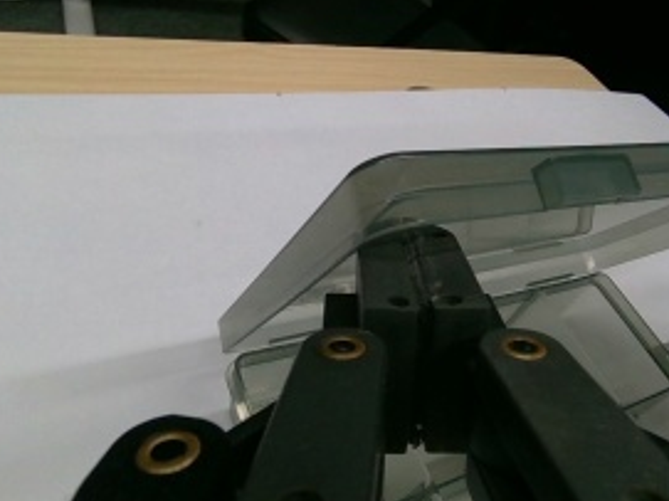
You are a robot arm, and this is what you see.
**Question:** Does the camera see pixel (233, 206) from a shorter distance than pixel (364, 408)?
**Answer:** no

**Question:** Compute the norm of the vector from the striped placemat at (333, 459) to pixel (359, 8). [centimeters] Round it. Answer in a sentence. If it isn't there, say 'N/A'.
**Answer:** N/A

